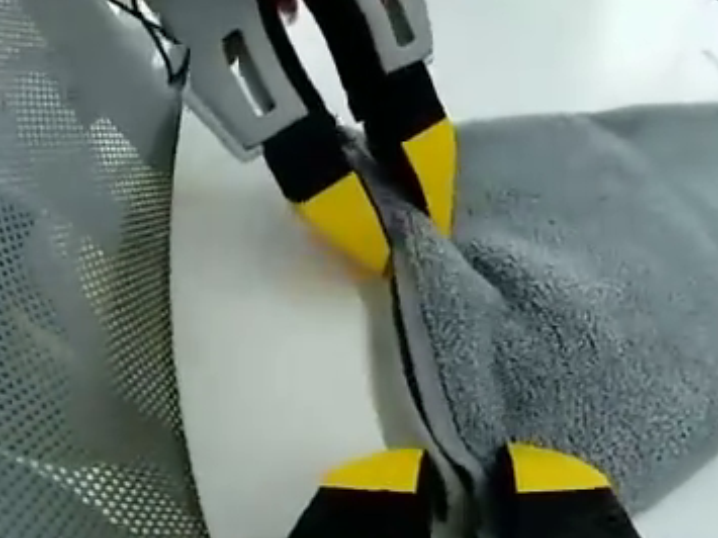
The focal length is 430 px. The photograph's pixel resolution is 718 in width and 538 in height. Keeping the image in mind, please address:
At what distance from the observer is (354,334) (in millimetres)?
149

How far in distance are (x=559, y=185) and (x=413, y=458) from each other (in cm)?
13.9

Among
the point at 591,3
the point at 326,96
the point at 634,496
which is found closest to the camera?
the point at 634,496

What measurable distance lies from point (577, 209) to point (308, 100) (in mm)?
122

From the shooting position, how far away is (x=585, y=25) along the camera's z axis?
0.338 m

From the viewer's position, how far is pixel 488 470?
111 millimetres

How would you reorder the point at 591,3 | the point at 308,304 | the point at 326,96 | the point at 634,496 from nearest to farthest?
the point at 634,496 < the point at 308,304 < the point at 326,96 < the point at 591,3

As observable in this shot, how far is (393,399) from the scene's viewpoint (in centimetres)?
13.5

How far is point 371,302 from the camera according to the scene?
0.156 meters

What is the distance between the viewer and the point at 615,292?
14.2cm

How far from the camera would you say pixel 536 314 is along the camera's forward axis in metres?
0.138

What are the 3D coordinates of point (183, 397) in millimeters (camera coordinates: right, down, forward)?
(-63, 44, 136)

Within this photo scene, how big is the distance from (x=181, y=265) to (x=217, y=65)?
0.085 meters

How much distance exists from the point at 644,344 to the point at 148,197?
218 millimetres

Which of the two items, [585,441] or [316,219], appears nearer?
[585,441]

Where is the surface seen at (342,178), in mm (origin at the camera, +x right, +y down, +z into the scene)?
(-6, -29, 137)

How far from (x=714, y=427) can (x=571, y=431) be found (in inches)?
2.53

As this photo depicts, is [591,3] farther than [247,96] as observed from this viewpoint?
Yes

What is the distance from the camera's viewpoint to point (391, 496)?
0.083 m

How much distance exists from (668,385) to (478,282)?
80 millimetres

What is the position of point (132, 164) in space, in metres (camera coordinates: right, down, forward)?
(-0.113, -0.048, 0.184)

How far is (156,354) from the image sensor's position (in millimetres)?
143

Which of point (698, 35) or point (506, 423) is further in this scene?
point (698, 35)
